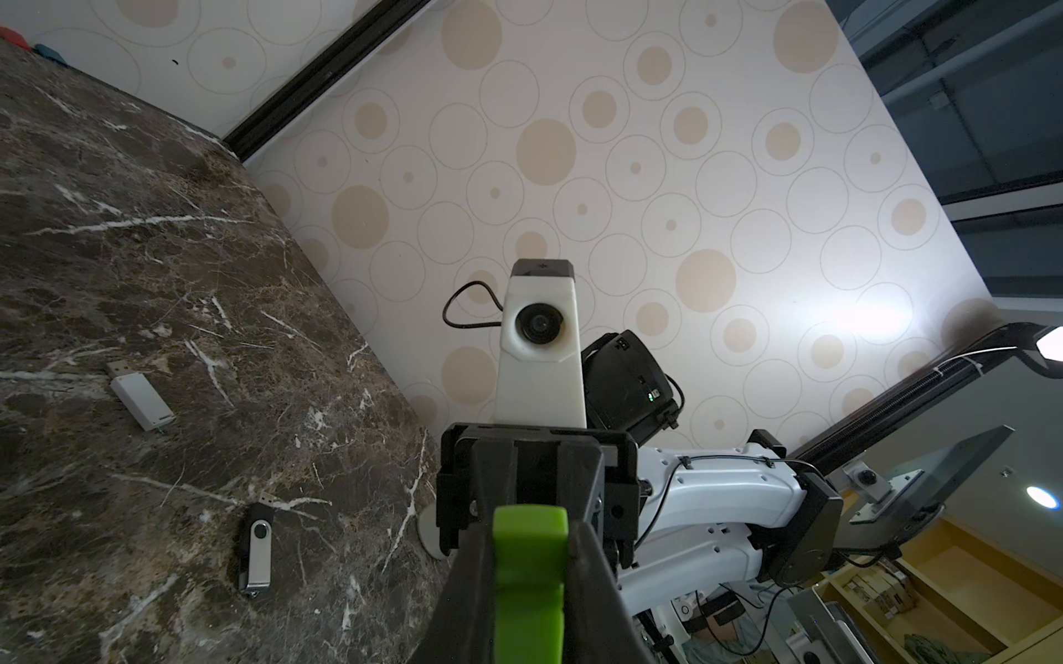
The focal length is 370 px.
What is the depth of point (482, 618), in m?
0.07
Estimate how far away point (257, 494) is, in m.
0.32
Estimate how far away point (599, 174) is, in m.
0.65
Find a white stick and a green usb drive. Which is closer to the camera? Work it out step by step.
White stick: at (140, 400), depth ≈ 26.9 cm
Green usb drive: at (529, 570), depth ≈ 8.6 cm
Depths: 8.6 < 26.9
Closer: green usb drive
